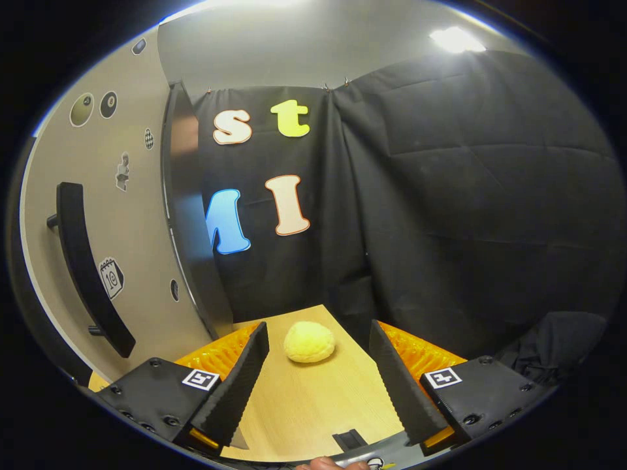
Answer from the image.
Say the depth of the spot at pixel x=294, y=125. (in centimeters) Use a full sentence. -> The depth at the spot at pixel x=294, y=125 is 96.8 cm.
The spot at pixel x=250, y=126 is how far from the camera, in centimeters? Use a full sentence. -> The camera sees the spot at pixel x=250, y=126 at a depth of 88.3 cm.
Would the spot at pixel x=262, y=217 be more than 50 cm from the camera in this shot? Reply YES or NO. -> YES
what is distance of the spot at pixel x=179, y=136 to the camera
(in centimeters) Use a full sentence. -> The spot at pixel x=179, y=136 is at a depth of 37.3 cm.
Is the spot at pixel x=289, y=150 nearer to the camera than the spot at pixel x=294, y=390, or the other way round? Use a full sentence. -> In the comparison between the spot at pixel x=294, y=390 and the spot at pixel x=289, y=150, the closer to the camera is the spot at pixel x=294, y=390.
Work out how far the spot at pixel x=294, y=390 is from the spot at pixel x=289, y=150. (in centimeters) Use a full sentence. -> The 3D distance between the spot at pixel x=294, y=390 and the spot at pixel x=289, y=150 comes to 111.3 cm.
For this image, determine the depth of the spot at pixel x=410, y=179. (in centimeters) Use a full sentence. -> In camera coordinates, the spot at pixel x=410, y=179 has a depth of 74.9 cm.
What is the direct line distance between the spot at pixel x=179, y=136 and the spot at pixel x=262, y=217, in centimeters? Use a full sentence. -> Measured in 3D, the distance from the spot at pixel x=179, y=136 to the spot at pixel x=262, y=217 is 58.1 cm.
